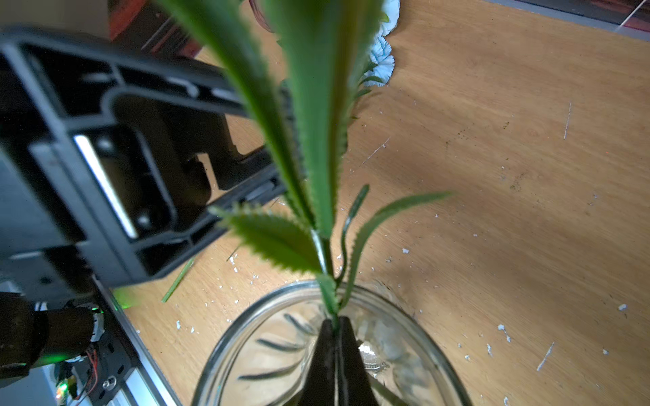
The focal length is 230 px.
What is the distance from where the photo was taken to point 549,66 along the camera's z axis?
1.018 ft

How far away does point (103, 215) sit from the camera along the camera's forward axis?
0.228 ft

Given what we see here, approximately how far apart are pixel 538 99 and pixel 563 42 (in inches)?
3.78

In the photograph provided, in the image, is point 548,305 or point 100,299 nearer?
point 548,305

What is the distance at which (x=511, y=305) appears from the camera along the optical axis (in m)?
0.243

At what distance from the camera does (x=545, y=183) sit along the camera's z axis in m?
0.270

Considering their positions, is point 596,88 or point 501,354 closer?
point 501,354

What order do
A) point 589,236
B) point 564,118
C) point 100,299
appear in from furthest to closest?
point 100,299, point 564,118, point 589,236

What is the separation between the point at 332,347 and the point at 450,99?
0.354 metres

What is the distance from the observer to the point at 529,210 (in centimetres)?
26.5

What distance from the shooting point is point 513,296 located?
24.5 centimetres

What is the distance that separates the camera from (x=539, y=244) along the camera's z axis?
254 mm

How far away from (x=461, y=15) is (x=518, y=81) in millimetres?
143

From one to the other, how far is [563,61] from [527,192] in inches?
7.51

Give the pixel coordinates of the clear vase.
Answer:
(248,314)

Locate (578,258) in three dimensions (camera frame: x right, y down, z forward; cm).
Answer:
(26.7, 5.7, 24.3)

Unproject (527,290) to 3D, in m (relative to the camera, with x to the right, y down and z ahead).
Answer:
(0.214, 0.089, 0.244)

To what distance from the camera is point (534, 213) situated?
0.263 metres
